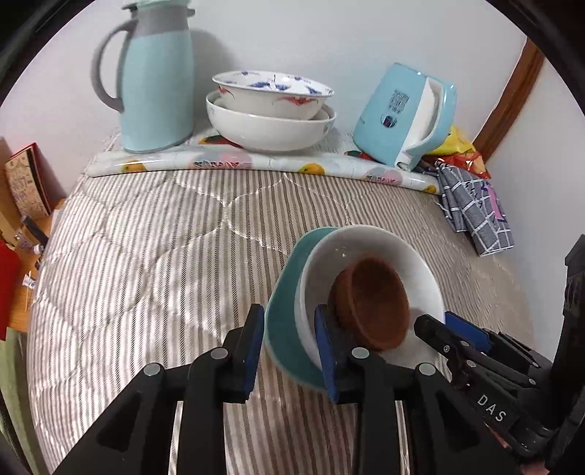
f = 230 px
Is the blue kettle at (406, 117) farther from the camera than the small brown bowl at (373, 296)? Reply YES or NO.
YES.
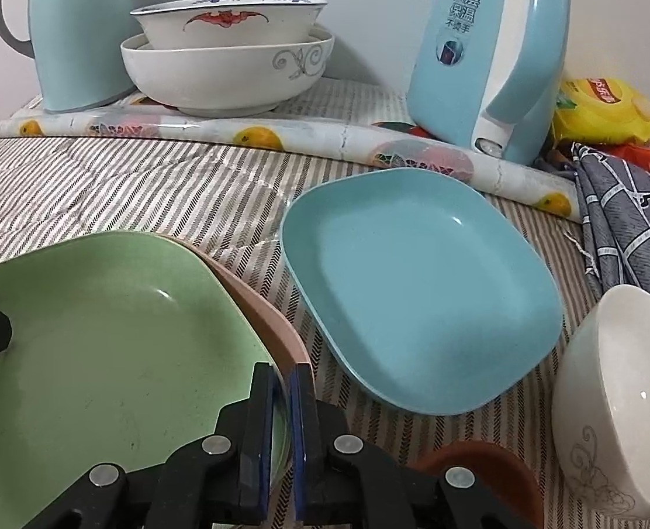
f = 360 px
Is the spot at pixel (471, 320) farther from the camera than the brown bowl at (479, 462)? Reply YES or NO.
YES.
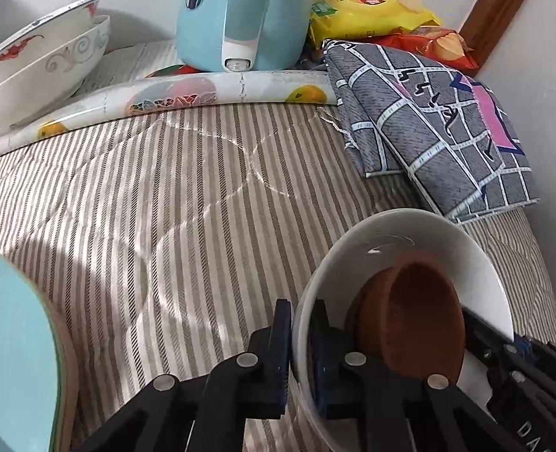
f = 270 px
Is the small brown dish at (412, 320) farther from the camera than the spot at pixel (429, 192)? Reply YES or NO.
NO.
